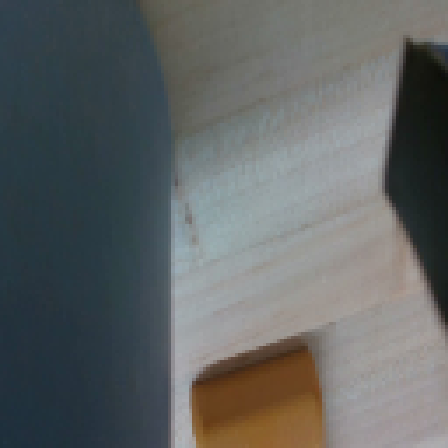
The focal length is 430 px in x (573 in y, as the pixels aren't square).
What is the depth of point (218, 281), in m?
0.14
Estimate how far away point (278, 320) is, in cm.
14.9
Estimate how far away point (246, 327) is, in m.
0.15
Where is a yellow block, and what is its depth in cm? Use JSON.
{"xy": [260, 400], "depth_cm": 14.8}
